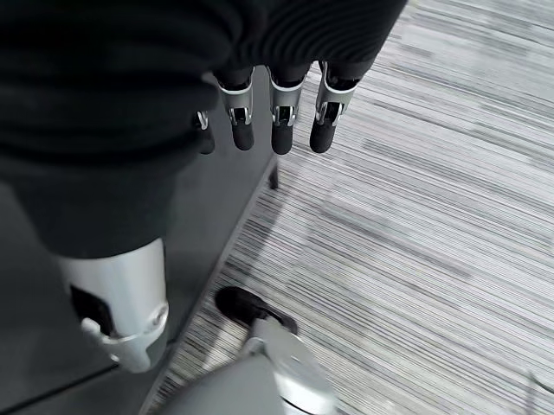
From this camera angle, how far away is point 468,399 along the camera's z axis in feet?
1.641

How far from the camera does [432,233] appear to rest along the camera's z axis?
0.585 metres

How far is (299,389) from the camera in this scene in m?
0.256

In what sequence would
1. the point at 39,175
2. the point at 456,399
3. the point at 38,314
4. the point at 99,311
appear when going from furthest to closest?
the point at 456,399 → the point at 38,314 → the point at 99,311 → the point at 39,175

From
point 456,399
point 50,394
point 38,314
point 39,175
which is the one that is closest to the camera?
point 39,175

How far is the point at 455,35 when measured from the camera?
70.9 centimetres

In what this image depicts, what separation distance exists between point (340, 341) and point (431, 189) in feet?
1.265

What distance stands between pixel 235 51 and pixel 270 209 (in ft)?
1.870

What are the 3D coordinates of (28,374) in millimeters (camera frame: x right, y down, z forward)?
(-132, 87, 150)

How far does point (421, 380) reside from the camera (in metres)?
0.516

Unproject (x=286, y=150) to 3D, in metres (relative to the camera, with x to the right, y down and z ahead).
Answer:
(0.017, -0.053, 0.210)

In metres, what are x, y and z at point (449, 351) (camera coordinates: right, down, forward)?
(0.353, 0.254, 0.524)

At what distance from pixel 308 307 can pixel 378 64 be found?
25.09 inches

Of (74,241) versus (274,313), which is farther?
(274,313)

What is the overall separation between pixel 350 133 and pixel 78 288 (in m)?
0.689

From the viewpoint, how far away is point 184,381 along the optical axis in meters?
0.562

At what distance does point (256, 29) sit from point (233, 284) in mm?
570

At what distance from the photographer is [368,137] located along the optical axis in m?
0.664

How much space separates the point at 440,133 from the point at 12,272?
775 mm

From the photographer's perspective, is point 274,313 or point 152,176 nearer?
point 152,176

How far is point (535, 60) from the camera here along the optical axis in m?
0.665

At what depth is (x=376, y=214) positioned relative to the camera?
608 millimetres

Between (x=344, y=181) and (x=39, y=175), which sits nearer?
(x=39, y=175)
